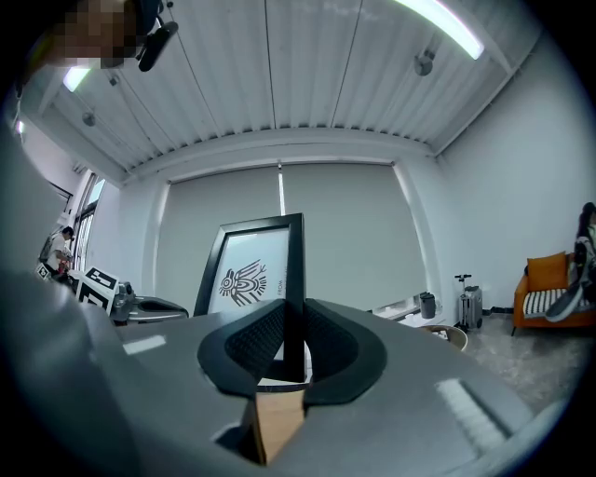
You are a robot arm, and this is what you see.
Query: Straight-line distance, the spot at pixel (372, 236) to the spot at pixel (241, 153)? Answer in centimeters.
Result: 196.2 cm
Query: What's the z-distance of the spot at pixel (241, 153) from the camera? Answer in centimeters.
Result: 162.2 cm
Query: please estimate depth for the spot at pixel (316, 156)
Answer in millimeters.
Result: 1699 mm
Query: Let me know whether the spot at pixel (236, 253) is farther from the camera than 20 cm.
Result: no
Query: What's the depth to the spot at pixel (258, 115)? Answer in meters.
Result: 1.356 m
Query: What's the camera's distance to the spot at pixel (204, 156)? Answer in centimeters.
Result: 158.5 cm
